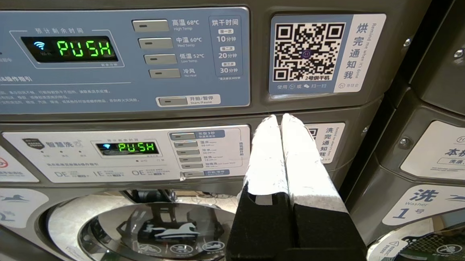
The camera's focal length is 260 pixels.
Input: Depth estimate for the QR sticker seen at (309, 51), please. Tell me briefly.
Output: I'd say 240 mm.
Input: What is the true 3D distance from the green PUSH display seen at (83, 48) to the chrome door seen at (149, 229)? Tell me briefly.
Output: About 425 mm apart.
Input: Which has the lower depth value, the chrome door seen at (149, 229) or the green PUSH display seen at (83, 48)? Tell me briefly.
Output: That would be the green PUSH display.
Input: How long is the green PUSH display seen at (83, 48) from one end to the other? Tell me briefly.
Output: Around 68 mm long.
